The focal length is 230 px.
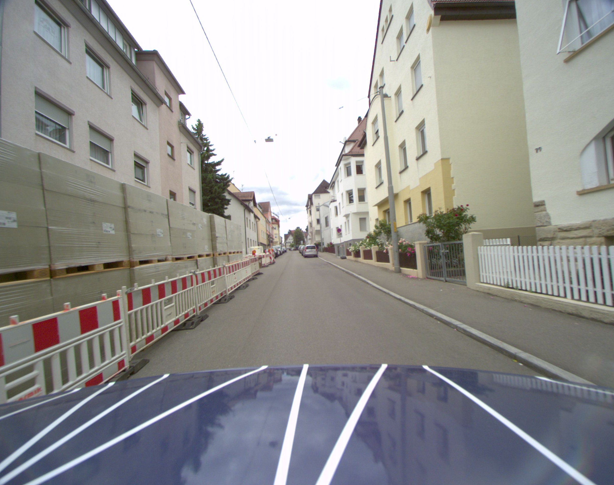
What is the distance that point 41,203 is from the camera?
249 cm

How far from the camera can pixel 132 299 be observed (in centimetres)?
368

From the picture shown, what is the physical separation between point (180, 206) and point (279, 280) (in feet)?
26.4

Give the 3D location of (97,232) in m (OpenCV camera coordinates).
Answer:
(-2.88, -0.14, 3.20)

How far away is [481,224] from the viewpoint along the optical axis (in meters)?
10.1

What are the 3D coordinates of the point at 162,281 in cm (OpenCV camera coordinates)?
(-283, 77, 453)

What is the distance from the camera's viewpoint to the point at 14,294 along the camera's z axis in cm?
229

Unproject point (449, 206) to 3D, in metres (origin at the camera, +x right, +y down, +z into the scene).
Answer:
(6.19, -1.56, 10.13)

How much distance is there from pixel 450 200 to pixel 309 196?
57.1m

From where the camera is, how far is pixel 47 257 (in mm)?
2490

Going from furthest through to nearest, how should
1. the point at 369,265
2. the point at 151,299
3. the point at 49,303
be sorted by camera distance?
the point at 369,265 > the point at 151,299 > the point at 49,303

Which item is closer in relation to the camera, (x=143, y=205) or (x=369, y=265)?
(x=143, y=205)

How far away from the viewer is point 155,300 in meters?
3.84

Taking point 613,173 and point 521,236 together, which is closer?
point 613,173

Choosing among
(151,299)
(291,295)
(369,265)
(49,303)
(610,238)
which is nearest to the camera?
(49,303)

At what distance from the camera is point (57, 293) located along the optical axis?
255 cm

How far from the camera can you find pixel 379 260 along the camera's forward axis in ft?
42.7

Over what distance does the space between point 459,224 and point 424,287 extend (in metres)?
2.69

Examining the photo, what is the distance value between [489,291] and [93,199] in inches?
314

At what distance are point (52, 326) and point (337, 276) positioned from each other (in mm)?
10727

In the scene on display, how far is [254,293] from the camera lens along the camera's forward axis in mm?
8423

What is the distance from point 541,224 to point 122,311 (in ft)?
30.5
